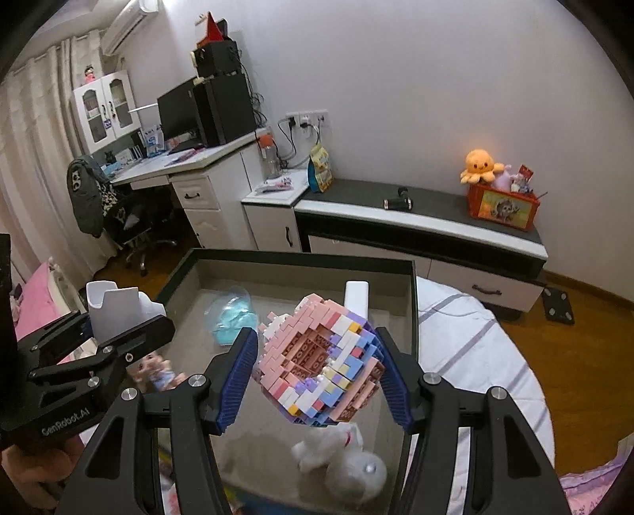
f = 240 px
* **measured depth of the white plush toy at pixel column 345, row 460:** 13 centimeters
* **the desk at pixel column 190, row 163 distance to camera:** 94 centimeters
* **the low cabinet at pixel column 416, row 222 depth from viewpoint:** 91 centimeters
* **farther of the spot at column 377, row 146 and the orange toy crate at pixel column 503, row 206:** the spot at column 377, row 146
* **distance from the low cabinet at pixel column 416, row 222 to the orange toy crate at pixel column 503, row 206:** 43 centimeters
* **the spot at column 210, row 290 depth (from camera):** 32 centimeters
